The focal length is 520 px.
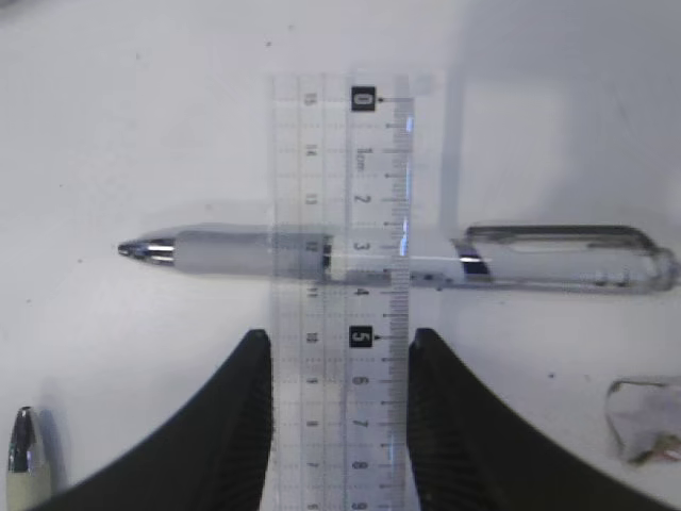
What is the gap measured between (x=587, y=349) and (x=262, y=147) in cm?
10.1

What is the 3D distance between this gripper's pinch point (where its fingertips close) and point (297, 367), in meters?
0.017

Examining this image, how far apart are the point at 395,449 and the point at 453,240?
0.177ft

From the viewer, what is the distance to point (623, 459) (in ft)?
0.463

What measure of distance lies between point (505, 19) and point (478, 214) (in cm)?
4.8

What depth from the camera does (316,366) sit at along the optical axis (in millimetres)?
130

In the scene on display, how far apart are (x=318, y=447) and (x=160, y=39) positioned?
111 millimetres

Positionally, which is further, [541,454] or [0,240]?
[0,240]

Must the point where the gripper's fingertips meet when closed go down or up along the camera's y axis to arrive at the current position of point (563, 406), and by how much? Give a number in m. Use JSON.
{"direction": "down", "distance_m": 0.020}

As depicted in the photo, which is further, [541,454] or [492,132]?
[492,132]

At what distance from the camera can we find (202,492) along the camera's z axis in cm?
6.3

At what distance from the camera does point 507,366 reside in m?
0.140

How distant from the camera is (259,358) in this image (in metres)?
0.102

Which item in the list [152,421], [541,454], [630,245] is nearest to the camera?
[541,454]

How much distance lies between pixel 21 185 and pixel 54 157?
0.013 metres

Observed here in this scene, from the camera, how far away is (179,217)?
5.56 inches

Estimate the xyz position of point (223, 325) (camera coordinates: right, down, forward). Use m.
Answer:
(-0.033, 0.025, 0.144)

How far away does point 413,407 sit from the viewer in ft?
0.360

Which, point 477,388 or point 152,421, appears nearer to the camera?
point 477,388

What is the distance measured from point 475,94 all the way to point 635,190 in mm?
47

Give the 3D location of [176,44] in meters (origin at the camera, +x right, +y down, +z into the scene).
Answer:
(-0.043, -0.049, 0.136)

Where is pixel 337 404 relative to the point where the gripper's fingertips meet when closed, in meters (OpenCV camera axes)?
(0.000, 0.016, 0.008)

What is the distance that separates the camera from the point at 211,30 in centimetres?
13.5

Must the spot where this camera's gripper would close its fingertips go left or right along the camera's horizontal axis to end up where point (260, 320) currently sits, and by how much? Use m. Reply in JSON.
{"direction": "left", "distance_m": 0.021}

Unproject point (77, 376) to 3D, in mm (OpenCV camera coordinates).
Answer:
(-75, 40, 149)

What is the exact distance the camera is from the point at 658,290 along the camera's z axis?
129 millimetres

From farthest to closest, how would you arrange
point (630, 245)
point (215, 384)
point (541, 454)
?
point (630, 245)
point (215, 384)
point (541, 454)
